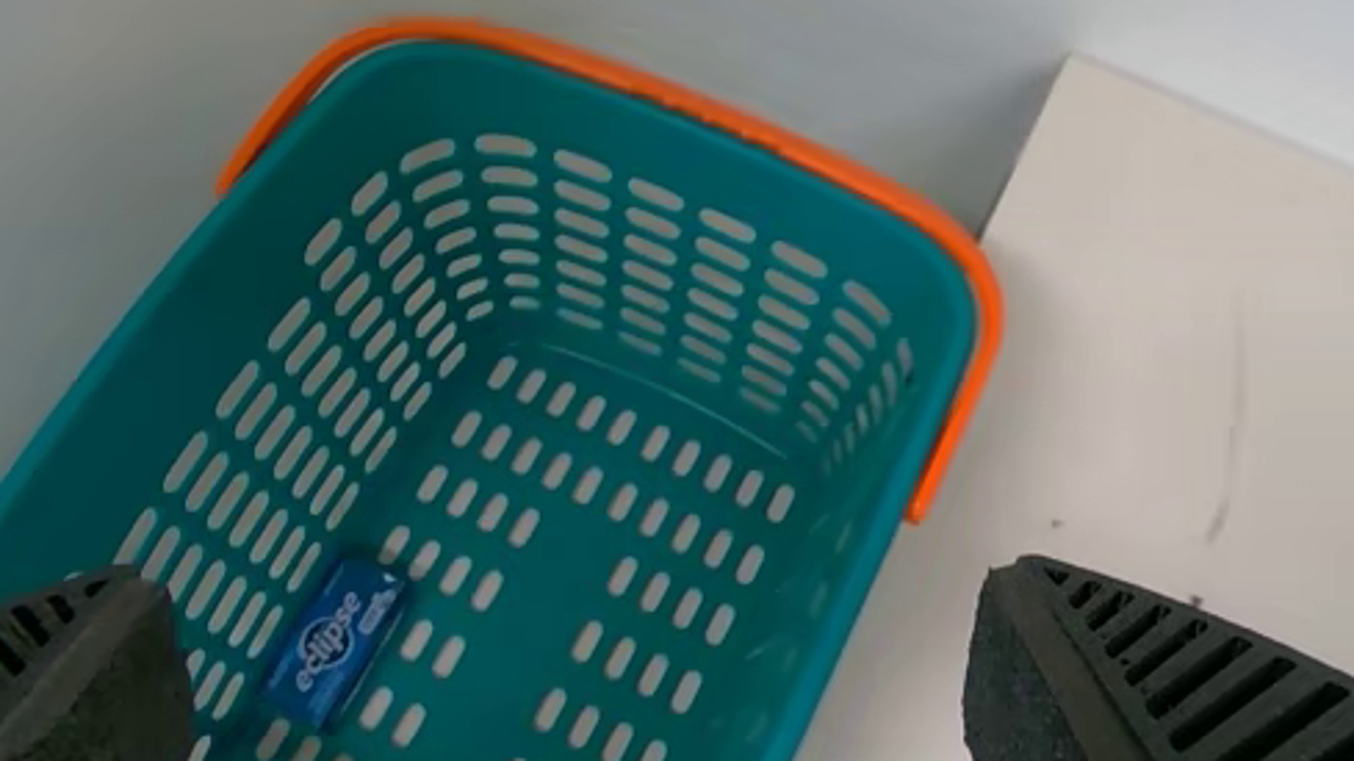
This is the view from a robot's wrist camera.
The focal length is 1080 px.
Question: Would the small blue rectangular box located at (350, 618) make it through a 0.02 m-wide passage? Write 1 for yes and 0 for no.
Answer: 0

